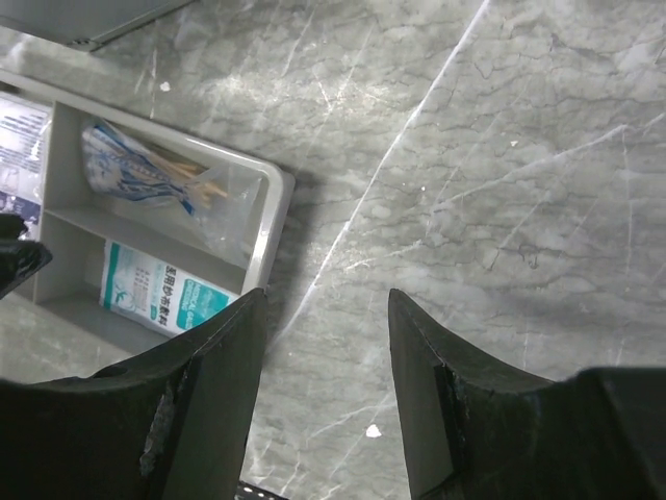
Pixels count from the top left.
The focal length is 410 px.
Operator: Tell me by how much the point at <28, 188> is farther from the camera than the point at <479, 250>. (in cm)
Robot: 4.7 cm
Operator: Tell me by how much the point at <18, 259> is farther from the camera than the point at <427, 322>. (in cm)
Robot: 9.2 cm
Operator: what is distance between the point at <476, 279> and the point at <315, 277>
(in cm)
Robot: 8.9 cm
Operator: Tell me how far into the scene the point at <119, 120> sits, measured from the camera. (in cm)
Robot: 22.0 cm
Operator: please estimate depth for the point at <476, 279>
(in cm)
Robot: 21.3 cm
Operator: Depth estimate for the point at <315, 277>, please. (in cm)
Robot: 24.0 cm
